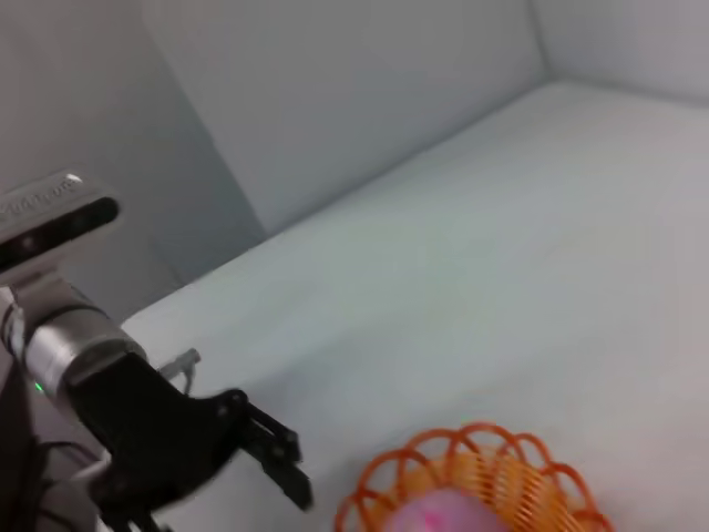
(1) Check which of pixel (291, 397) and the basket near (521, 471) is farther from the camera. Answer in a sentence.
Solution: Of pixel (291, 397) and the basket near (521, 471), the one farther from the camera is pixel (291, 397).
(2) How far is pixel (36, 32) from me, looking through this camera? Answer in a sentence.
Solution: Looking through the camera, pixel (36, 32) is about 789 millimetres away.
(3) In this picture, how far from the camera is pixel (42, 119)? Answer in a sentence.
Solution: From where the picture was taken, pixel (42, 119) is about 832 millimetres away.
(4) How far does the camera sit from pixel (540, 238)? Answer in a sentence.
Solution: The distance between the lens and pixel (540, 238) is 532 millimetres.
